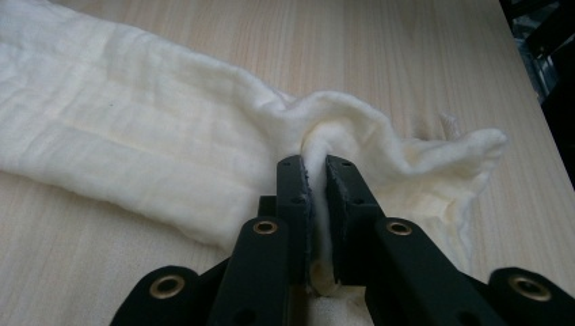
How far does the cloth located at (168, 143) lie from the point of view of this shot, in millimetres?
approx. 100 millimetres
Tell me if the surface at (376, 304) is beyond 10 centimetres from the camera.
no
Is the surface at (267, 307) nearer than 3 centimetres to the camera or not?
no
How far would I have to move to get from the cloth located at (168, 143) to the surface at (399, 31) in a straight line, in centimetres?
approx. 14.5 centimetres
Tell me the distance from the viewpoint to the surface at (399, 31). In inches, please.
approx. 6.7 inches
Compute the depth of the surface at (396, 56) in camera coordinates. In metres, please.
approx. 0.162 metres
